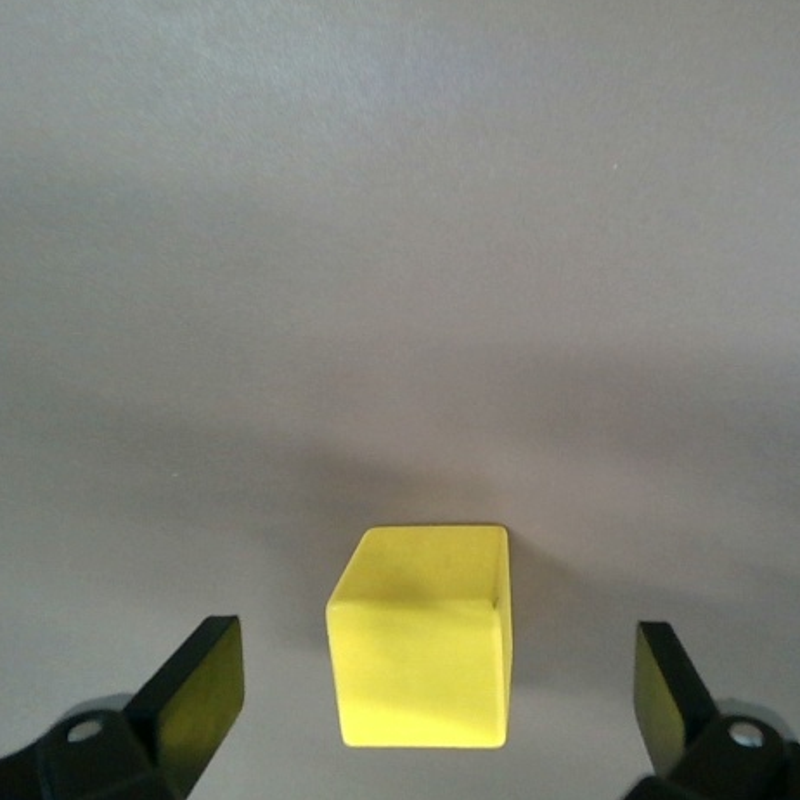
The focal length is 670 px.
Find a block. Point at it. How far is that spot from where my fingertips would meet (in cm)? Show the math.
Where the fingertips would meet: pixel (445, 638), depth ≈ 16.4 cm
Block: pixel (421, 638), depth ≈ 18.6 cm
Forward = object depth - fingertip depth = 18.6 - 16.4 = 2.2 cm
Right of the fingertips ≈ -0.8 cm
Down from the fingertips ≈ 0.8 cm
Total distance = √(forward² + right² + down²) = √(2.2² + (-0.8)² + 0.8²) = 2.5 cm
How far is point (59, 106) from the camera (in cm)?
20.1
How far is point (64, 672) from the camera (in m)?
0.258
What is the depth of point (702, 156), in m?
0.193
